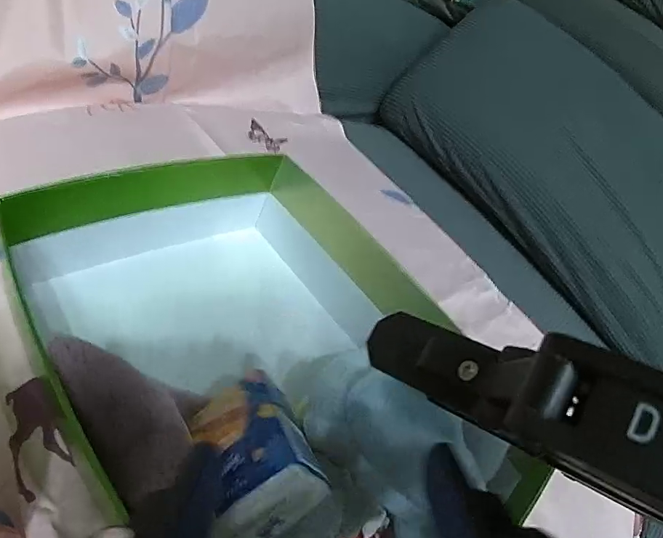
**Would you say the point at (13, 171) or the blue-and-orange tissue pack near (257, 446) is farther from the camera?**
the point at (13, 171)

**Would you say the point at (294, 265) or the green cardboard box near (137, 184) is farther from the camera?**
the point at (294, 265)

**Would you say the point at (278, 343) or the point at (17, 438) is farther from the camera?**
the point at (278, 343)

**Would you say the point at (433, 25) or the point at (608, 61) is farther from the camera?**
the point at (433, 25)

